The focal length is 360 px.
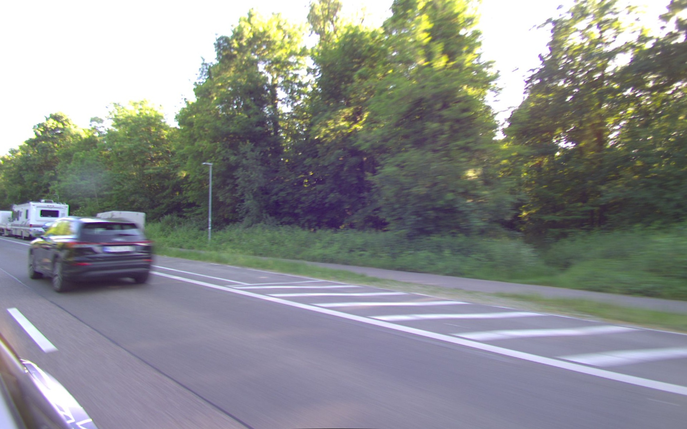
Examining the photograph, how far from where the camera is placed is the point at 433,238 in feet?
45.5

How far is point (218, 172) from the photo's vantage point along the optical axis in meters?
24.8

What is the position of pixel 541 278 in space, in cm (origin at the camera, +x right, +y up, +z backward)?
(566, -177, -996)

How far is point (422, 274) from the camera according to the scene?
11.9m

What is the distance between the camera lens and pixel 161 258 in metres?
6.72

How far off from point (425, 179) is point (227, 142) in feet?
67.5

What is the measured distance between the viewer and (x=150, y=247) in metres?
6.59

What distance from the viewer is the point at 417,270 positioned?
12.4 metres

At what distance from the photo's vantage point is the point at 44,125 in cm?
5509

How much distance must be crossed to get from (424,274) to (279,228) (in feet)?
42.3

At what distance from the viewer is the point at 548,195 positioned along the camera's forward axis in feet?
75.1

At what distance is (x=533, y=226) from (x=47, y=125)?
69.0 m

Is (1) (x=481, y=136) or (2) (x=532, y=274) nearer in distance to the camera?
(2) (x=532, y=274)

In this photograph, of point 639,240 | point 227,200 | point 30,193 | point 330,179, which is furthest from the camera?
point 30,193

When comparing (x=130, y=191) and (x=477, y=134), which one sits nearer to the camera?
(x=477, y=134)

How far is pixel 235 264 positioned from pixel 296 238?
497 cm

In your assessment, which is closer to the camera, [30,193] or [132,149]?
[132,149]

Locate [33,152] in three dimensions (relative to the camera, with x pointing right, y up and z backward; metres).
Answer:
(-47.93, 9.34, -56.17)

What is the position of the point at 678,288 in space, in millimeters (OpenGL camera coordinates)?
(7790, -1673, -8181)

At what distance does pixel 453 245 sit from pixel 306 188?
1499 centimetres

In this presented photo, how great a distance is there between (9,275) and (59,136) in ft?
210

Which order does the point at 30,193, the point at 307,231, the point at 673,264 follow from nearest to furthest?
the point at 673,264
the point at 307,231
the point at 30,193

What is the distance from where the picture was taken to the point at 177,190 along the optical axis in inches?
1422
